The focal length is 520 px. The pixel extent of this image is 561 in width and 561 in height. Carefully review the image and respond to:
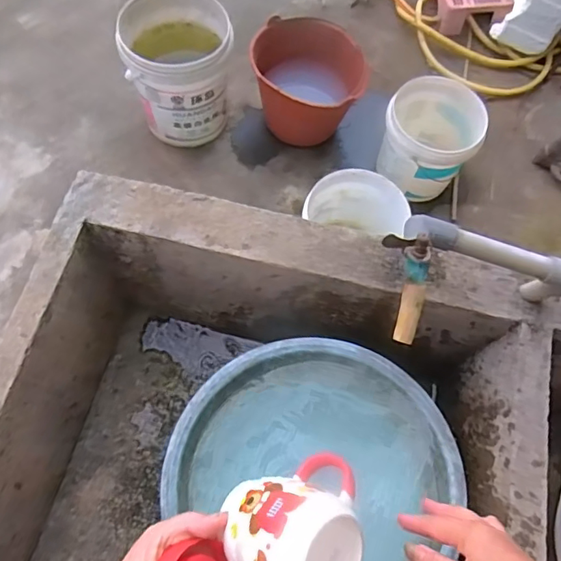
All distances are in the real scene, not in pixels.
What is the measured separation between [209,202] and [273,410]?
0.955ft

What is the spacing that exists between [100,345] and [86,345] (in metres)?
0.036

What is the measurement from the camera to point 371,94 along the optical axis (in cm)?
172.7

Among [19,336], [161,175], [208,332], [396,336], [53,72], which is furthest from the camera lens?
[53,72]

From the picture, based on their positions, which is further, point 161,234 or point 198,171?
point 198,171

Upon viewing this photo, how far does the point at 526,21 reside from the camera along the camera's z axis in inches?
67.42

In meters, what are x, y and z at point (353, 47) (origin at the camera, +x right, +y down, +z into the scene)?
(0.209, -0.668, 1.506)

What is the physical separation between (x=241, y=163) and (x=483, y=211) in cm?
78.0

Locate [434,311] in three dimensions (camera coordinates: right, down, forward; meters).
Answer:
(0.200, 0.041, 0.667)

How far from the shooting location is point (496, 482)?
1.922 feet

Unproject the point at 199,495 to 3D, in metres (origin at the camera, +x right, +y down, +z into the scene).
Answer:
(-0.098, 0.260, 0.616)

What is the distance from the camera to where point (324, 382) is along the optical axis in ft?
2.198

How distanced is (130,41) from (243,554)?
4.768 feet

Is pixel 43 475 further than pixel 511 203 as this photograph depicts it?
No

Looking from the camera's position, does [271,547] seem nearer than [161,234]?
Yes

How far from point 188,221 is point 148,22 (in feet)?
3.460

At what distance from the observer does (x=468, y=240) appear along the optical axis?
56.8 centimetres

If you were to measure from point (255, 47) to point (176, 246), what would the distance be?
3.400 feet

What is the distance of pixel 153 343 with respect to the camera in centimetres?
81.7

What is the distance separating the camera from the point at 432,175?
4.784ft

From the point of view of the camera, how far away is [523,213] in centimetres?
158.0

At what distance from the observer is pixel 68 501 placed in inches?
27.93

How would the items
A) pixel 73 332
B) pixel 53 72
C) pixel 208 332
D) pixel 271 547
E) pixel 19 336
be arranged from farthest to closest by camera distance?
pixel 53 72 → pixel 208 332 → pixel 73 332 → pixel 19 336 → pixel 271 547
